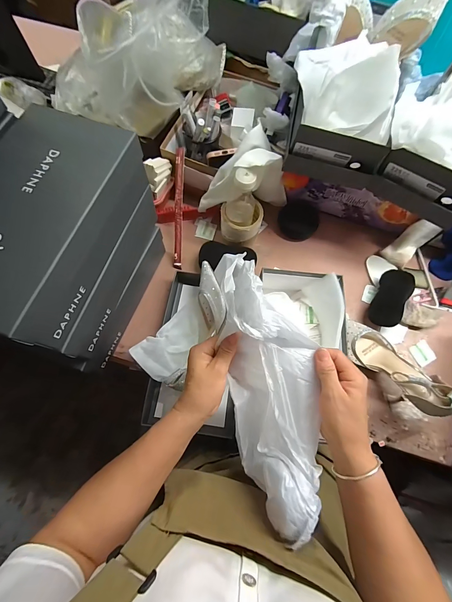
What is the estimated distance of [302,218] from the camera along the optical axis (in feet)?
2.158

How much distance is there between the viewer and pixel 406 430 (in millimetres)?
521

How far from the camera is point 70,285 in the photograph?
348 millimetres

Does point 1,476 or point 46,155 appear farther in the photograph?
point 1,476

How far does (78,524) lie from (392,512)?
1.113 feet

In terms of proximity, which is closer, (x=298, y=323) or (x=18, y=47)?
(x=298, y=323)

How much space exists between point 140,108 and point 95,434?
1.138 m

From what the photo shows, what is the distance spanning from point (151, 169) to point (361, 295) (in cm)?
53.6

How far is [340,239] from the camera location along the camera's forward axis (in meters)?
0.659

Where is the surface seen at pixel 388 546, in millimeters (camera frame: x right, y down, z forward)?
(171, 259, 291)

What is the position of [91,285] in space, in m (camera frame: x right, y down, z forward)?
(-0.191, -0.022, 0.393)

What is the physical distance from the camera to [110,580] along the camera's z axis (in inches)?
7.72

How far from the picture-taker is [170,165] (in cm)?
61.9

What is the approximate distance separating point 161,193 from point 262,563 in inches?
24.94

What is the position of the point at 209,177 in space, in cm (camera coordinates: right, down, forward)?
(-3.6, -26.8, 60.2)

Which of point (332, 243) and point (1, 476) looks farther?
point (1, 476)

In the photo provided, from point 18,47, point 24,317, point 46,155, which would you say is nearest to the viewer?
point 24,317

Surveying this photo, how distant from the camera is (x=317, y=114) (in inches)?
17.33

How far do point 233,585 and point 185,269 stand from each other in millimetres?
514

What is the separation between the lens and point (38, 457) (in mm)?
1044

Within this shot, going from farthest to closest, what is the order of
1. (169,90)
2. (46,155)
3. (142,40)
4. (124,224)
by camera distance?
1. (169,90)
2. (142,40)
3. (124,224)
4. (46,155)

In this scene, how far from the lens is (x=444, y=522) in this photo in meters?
0.611

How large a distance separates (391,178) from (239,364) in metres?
0.431
